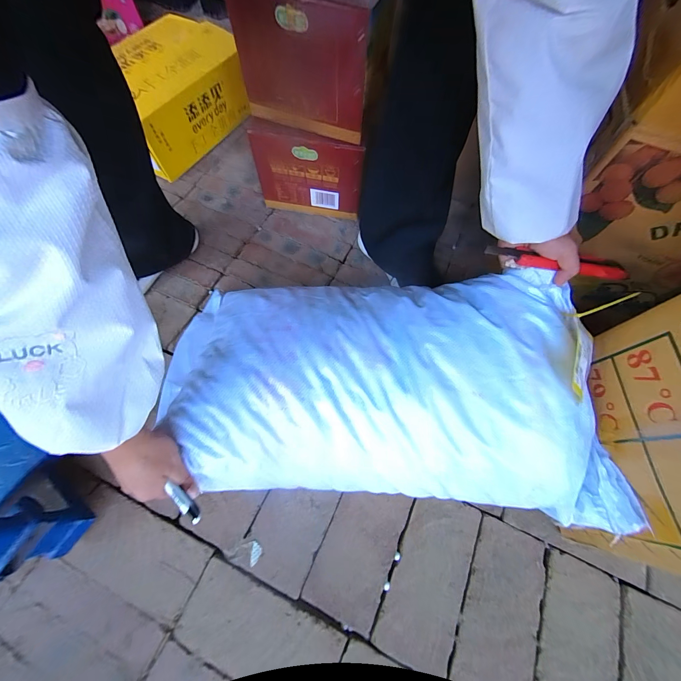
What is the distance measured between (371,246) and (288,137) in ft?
0.871

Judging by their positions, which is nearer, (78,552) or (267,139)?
(78,552)

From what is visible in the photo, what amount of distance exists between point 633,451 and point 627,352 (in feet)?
0.389

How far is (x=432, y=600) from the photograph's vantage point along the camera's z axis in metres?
0.439

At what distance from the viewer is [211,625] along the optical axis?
418 millimetres

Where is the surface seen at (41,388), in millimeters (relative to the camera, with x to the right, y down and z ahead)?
(-211, 34, 207)

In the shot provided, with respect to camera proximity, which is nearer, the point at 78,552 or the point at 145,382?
the point at 145,382

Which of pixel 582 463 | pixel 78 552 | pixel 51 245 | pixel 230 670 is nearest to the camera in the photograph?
pixel 51 245

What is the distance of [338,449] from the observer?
36.4 cm

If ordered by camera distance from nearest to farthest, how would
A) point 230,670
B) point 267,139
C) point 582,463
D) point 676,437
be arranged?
point 676,437
point 582,463
point 230,670
point 267,139

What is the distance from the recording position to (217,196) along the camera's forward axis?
753mm

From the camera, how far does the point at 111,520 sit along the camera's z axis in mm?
463

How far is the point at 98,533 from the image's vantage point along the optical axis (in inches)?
17.87

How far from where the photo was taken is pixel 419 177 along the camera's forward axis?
478 millimetres

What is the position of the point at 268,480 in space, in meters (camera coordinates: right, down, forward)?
(-0.093, 0.181, 0.380)

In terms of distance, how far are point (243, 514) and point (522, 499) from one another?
410 mm

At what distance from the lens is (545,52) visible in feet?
0.739

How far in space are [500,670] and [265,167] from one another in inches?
37.07

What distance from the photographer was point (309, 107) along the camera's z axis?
20.91 inches

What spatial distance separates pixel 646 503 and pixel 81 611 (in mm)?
748

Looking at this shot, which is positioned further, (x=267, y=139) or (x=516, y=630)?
(x=267, y=139)

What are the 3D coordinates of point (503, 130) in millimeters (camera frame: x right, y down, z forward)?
(152, -197, 275)

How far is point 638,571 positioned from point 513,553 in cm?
19.5
